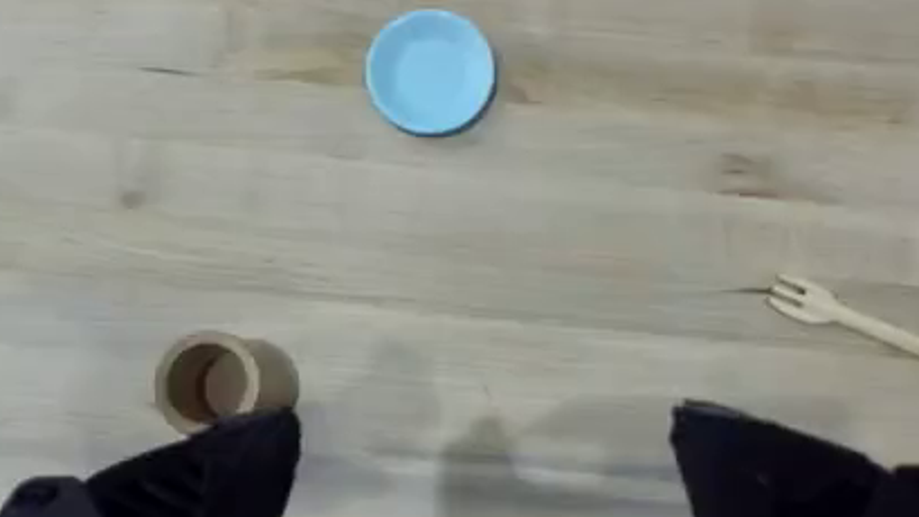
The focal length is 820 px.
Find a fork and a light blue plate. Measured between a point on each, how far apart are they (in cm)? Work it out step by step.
Fork: at (801, 300), depth ≈ 50.0 cm
Light blue plate: at (432, 57), depth ≈ 51.1 cm
Difference in the image plane ≈ 27.1 cm
Depth difference = 51.1 - 50.0 = 1.1 cm
Distance = sqrt(difference in the image plane^2 + depth difference^2) = sqrt(27.1^2 + 1.1^2) = 27.1 cm
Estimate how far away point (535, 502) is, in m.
0.495
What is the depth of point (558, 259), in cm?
50.6
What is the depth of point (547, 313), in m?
0.504
